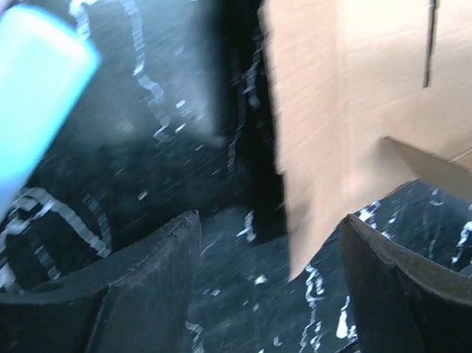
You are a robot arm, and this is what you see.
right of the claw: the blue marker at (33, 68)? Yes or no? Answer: no
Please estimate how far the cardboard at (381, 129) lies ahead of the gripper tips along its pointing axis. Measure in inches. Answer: 2.6 inches
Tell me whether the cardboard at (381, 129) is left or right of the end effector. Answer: right
